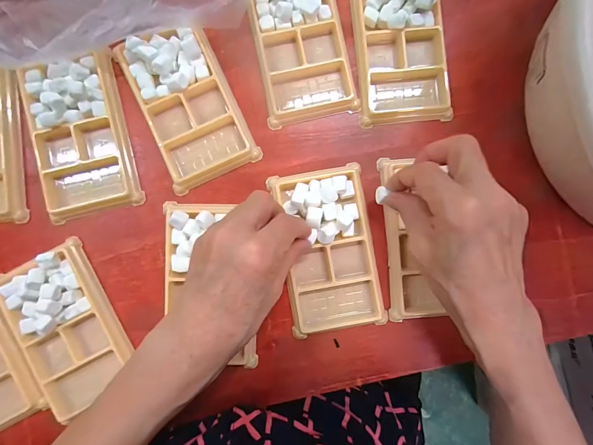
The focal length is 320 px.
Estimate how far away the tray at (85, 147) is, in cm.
25.7
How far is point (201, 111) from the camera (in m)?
0.250
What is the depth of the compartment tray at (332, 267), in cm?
26.1
